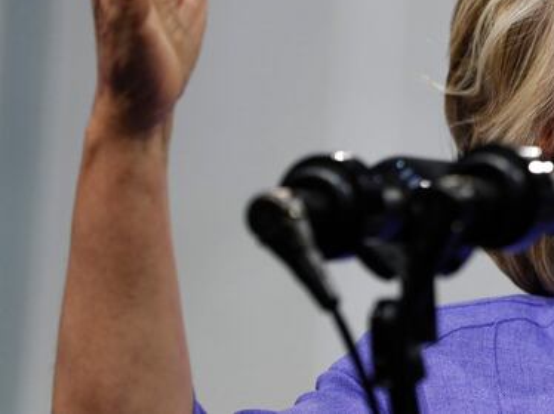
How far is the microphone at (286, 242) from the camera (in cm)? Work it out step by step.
Edge pixels: (250, 200), (338, 305)
Real span parallel to the image plane ≈ 6.2 cm
Span in pixels = √((338 - 250)² + (305 - 200)²) = 137 px
Focal length ≈ 8170 px
Depth = focal length · real span / span in pixels = 8170 · 6.2 / 137 = 369.7 cm
